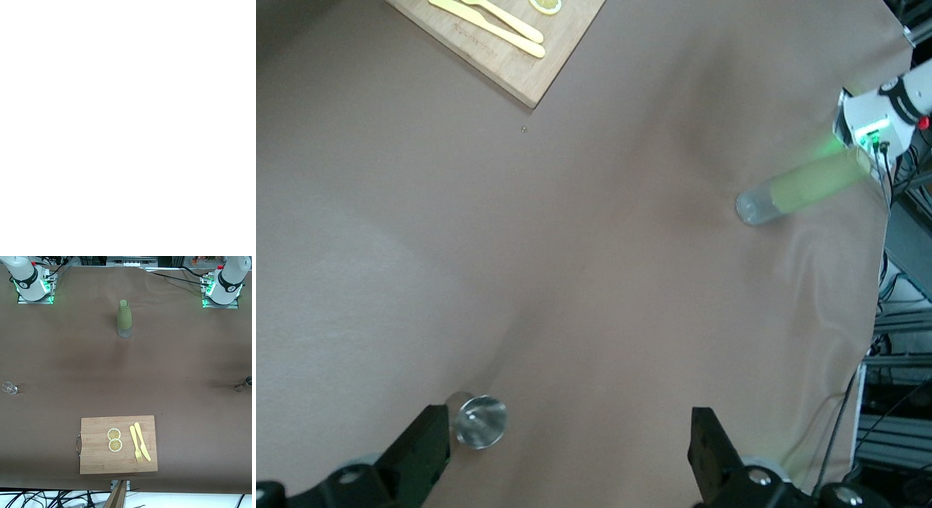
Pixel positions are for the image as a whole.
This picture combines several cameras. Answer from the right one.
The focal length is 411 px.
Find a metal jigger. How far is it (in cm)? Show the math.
Pixel: (478, 419)
Edge pixels: (459, 411), (503, 433)
Size in pixels = √((503 - 459)² + (433 - 411)²) = 49 px
Physical size ≈ 4.8 cm
Depth = focal length × physical size / size in pixels = 411 × 4.8 / 49 = 40.3 cm
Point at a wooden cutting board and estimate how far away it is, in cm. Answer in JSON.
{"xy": [563, 53], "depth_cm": 66.1}
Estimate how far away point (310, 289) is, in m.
0.44
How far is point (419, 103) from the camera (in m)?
0.55
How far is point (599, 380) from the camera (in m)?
0.58
